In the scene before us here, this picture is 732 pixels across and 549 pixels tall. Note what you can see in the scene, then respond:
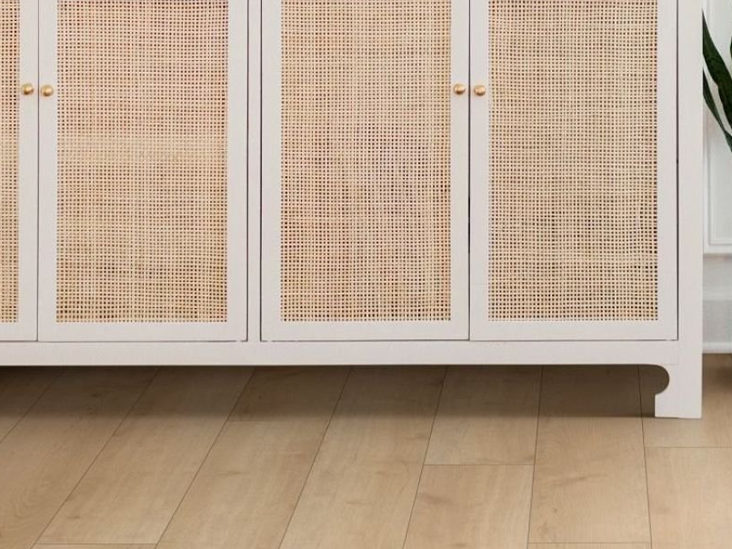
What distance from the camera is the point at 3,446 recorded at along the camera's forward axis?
2.57 m

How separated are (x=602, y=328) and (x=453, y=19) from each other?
1.71 feet

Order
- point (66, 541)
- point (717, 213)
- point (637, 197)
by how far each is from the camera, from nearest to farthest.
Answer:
point (66, 541) < point (637, 197) < point (717, 213)

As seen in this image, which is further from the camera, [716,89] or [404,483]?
[716,89]

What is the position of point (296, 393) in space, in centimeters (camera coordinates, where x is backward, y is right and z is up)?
(-286, -11, -20)

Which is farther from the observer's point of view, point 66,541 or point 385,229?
point 385,229

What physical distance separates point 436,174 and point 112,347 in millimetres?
564

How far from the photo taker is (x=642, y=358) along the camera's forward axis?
261 centimetres

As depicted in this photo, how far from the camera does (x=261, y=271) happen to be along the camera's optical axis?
8.67 feet

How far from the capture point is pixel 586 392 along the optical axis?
2821mm

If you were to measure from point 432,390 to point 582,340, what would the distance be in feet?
1.13

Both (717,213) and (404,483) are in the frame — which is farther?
(717,213)

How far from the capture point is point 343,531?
2135 mm

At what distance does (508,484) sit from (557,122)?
23.0 inches

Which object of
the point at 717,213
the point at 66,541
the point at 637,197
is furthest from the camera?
the point at 717,213

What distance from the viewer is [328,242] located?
103 inches

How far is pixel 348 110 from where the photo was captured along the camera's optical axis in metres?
2.59

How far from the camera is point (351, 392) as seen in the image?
2.86 m

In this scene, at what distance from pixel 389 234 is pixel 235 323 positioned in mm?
274

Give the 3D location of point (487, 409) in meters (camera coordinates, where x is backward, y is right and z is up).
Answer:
(-2.72, 0.19, -0.22)

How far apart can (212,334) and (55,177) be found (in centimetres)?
33

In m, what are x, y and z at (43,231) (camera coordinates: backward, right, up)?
(-2.66, -0.48, 0.07)

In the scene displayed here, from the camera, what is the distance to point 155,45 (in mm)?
2608
